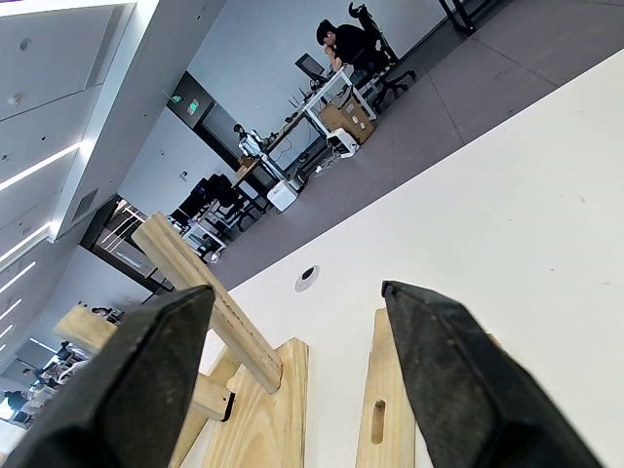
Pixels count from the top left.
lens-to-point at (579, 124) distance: 313mm
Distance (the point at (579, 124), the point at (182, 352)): 434mm
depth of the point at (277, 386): 341mm
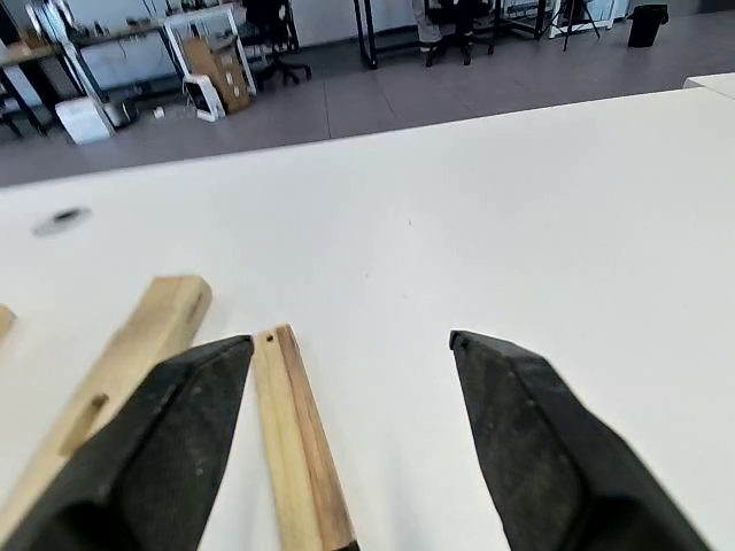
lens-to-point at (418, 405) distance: 175mm
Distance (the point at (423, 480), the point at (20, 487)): 185mm
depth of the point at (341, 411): 174mm
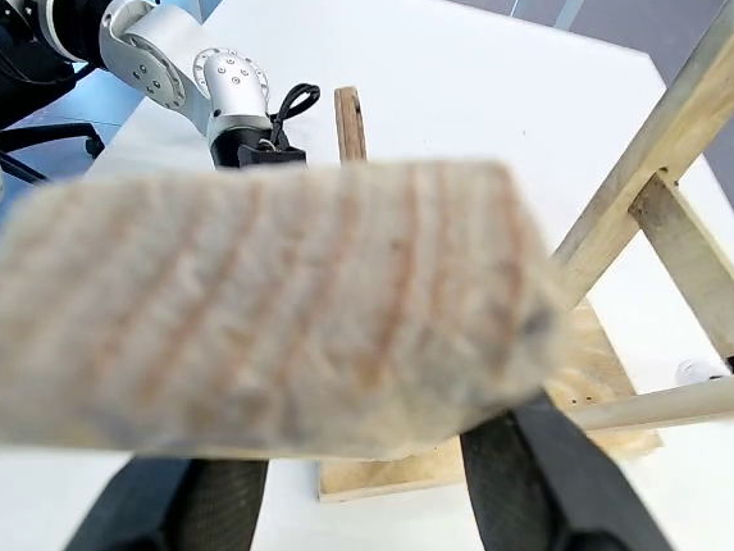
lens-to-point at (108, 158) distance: 381mm
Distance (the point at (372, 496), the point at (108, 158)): 377mm
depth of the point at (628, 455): 250mm
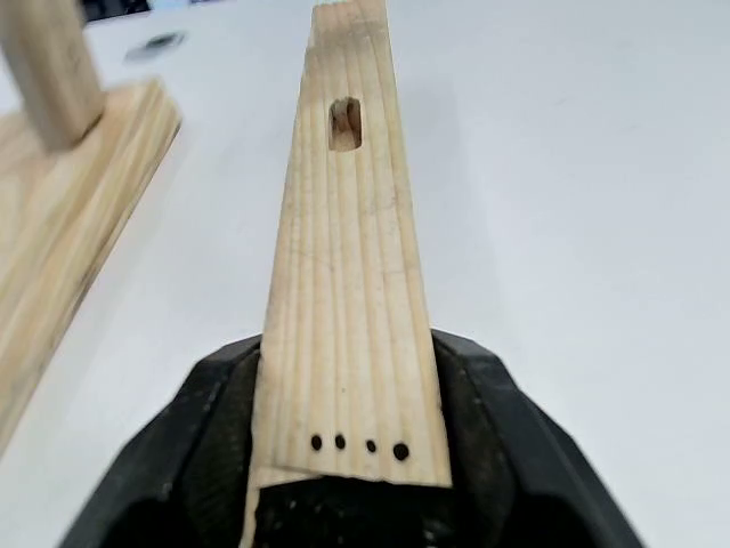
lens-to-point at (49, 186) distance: 159mm
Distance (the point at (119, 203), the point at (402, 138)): 139mm
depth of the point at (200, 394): 66mm
